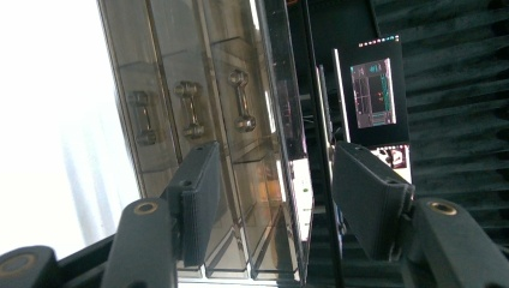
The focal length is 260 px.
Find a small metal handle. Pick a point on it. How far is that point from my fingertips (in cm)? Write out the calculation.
Where the fingertips would meet: pixel (274, 159), depth ≈ 11.2 cm
Small metal handle: pixel (186, 89), depth ≈ 15.9 cm
Forward = object depth − fingertip depth = 15.9 − 11.2 = 4.7 cm
Right of the fingertips ≈ -5.0 cm
Down from the fingertips ≈ -4.0 cm
Distance = √(forward² + right² + down²) = √(4.7² + (-5.0)² + (-4.0)²) = 7.9 cm
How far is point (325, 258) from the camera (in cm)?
217.0
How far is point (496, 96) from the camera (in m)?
1.772
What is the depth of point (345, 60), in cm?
161.0
